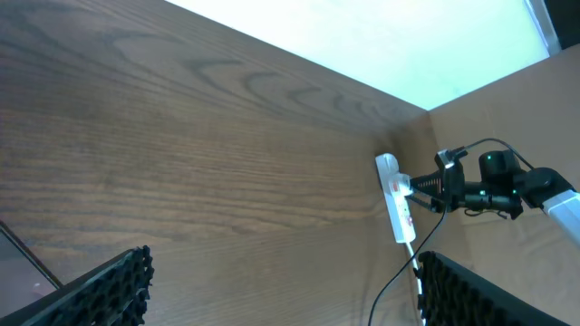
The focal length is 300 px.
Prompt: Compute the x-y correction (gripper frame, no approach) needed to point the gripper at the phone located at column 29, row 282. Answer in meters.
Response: 0.221 meters to the left, 0.126 meters down

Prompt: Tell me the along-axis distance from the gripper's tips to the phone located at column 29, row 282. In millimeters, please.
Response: 105 millimeters

